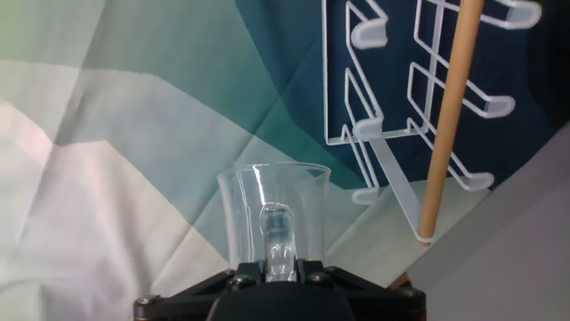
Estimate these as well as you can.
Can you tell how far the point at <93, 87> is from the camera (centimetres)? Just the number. 45.5
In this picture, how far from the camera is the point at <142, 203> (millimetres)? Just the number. 558
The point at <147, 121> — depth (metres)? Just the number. 0.486
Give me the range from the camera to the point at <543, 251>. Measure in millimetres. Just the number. 686
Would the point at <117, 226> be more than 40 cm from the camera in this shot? Yep.
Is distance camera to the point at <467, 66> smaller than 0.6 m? Yep.
